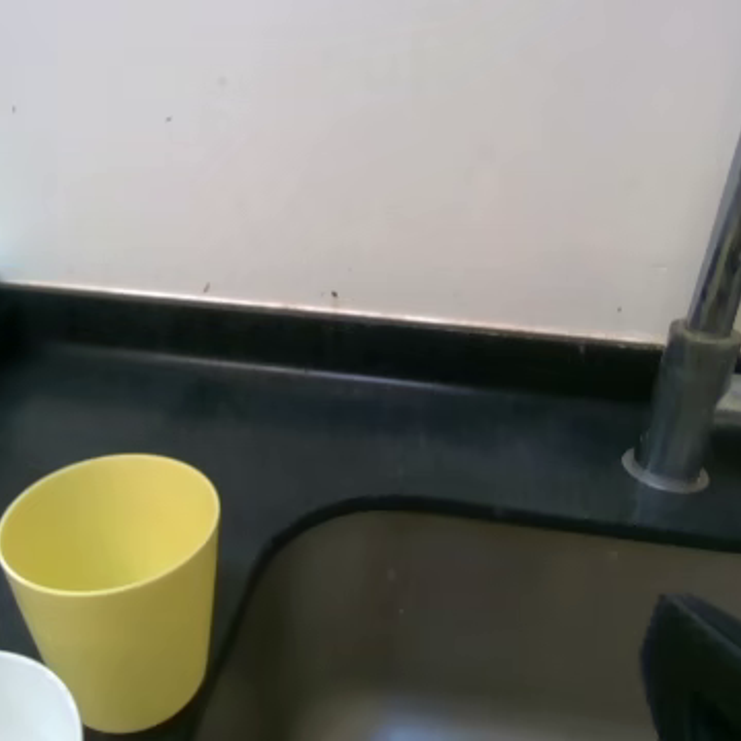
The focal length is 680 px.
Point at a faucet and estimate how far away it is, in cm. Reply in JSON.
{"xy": [707, 398], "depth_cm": 37.6}
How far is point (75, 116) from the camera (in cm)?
48.9
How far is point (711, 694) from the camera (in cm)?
8.1
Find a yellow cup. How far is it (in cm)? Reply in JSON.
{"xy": [108, 532], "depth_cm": 27.5}
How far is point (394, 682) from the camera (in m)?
0.355
